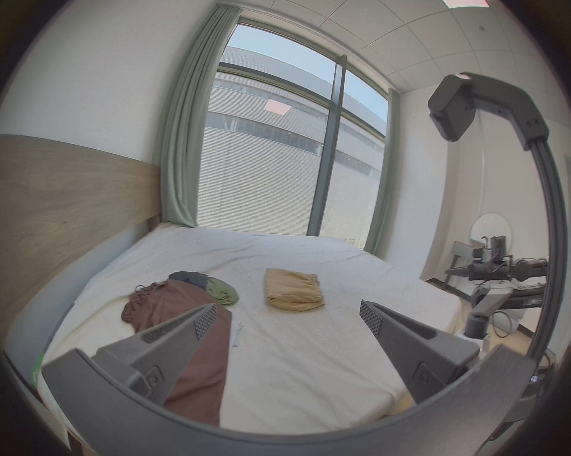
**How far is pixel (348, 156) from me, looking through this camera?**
approx. 1801mm

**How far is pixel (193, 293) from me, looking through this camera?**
approx. 428mm

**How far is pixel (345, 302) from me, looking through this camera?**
approx. 609mm

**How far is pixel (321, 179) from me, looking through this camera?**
approx. 1711mm

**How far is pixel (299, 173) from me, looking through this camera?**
approx. 1659mm

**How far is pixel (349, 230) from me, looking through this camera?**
approx. 2048mm

